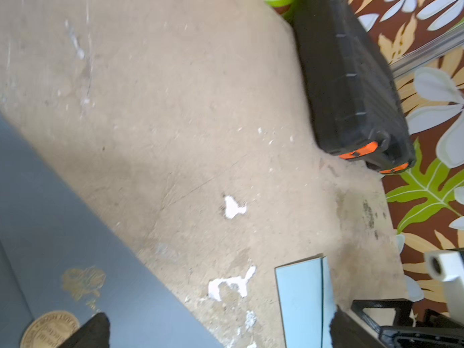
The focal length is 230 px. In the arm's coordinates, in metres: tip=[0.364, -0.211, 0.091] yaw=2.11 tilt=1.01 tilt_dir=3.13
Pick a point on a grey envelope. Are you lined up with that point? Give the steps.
Grey envelope: at (11, 253)
Spot straight below the gripper: (147, 309)
Error right in the image ≈ -0.076 m
Error up in the image ≈ 0.029 m
Image right, in the arm's axes = (cos(yaw), sin(yaw)) = (cos(2.11), sin(2.11)) = (-0.513, 0.858)
Image up, in the arm's axes = (-sin(yaw), cos(yaw)) = (-0.858, -0.513)
Move = error right × image right + error up × image up = -0.076 × (-0.513, 0.858) + 0.029 × (-0.858, -0.513) = (0.014, -0.080) m
Goal = tip + move = (0.364, -0.211) + (0.014, -0.080) = (0.378, -0.291) m
Length of the move = √(0.014² + (-0.080)²) = 0.081 m
Lined up (within 0.02 m)? 0.081 ≥ 0.02, so no
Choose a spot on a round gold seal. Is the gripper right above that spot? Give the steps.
Round gold seal: at (56, 325)
Spot straight below the gripper: (147, 309)
Error right in the image ≈ -0.051 m
Error up in the image ≈ -0.005 m
Image right, in the arm's axes = (cos(yaw), sin(yaw)) = (cos(2.11), sin(2.11)) = (-0.513, 0.858)
Image up, in the arm's axes = (-sin(yaw), cos(yaw)) = (-0.858, -0.513)
Move = error right × image right + error up × image up = -0.051 × (-0.513, 0.858) + (-0.005) × (-0.858, -0.513) = (0.030, -0.041) m
Goal = tip + move = (0.364, -0.211) + (0.030, -0.041) = (0.394, -0.252) m
Length of the move = √(0.030² + (-0.041)²) = 0.051 m
Lined up (within 0.02 m)? 0.051 ≥ 0.02, so no
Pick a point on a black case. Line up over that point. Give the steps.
Black case: at (354, 99)
Spot straight below the gripper: (147, 309)
Error right in the image ≈ 0.253 m
Error up in the image ≈ 0.252 m
Image right, in the arm's axes = (cos(yaw), sin(yaw)) = (cos(2.11), sin(2.11)) = (-0.513, 0.858)
Image up, in the arm's axes = (-sin(yaw), cos(yaw)) = (-0.858, -0.513)
Move = error right × image right + error up × image up = 0.253 × (-0.513, 0.858) + 0.252 × (-0.858, -0.513) = (-0.346, 0.088) m
Goal = tip + move = (0.364, -0.211) + (-0.346, 0.088) = (0.018, -0.123) m
Length of the move = √((-0.346)² + 0.088²) = 0.357 m
Lined up to begin with (within 0.02 m)? 0.357 ≥ 0.02, so no
